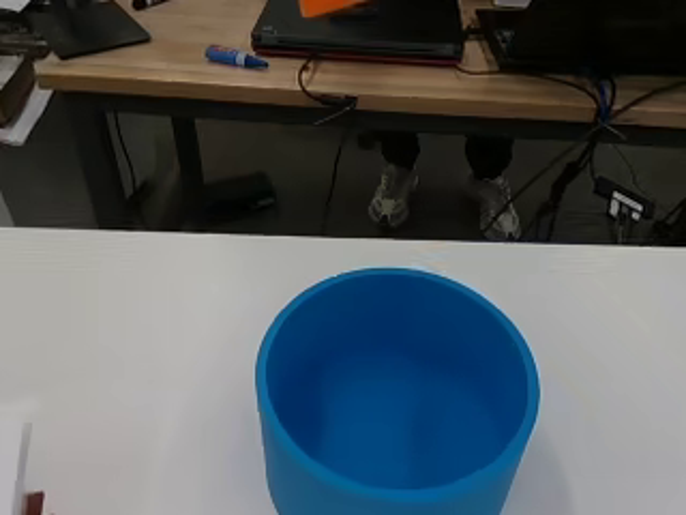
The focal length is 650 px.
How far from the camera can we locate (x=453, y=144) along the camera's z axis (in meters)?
2.394

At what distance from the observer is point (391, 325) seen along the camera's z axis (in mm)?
475

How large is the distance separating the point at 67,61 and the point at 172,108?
19.0cm

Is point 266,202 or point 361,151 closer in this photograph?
point 266,202

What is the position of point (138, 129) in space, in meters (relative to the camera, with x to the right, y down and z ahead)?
(-0.625, -0.385, 1.969)

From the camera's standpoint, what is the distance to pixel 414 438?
0.465 metres

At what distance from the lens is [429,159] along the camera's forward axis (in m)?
2.326

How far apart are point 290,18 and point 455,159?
125.4cm

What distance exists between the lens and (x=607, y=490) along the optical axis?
0.445m

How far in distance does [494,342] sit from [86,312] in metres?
0.336

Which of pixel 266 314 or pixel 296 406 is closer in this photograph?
pixel 296 406

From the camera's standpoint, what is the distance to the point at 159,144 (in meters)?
2.239

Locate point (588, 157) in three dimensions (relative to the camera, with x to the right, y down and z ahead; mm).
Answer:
(407, -168, 1101)

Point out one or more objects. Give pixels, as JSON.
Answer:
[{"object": "cube", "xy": [333, 7]}]

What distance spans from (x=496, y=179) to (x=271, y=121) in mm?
1096

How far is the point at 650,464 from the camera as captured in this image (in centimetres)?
46.0

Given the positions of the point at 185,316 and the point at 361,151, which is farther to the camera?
the point at 361,151

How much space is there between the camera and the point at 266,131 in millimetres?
2428
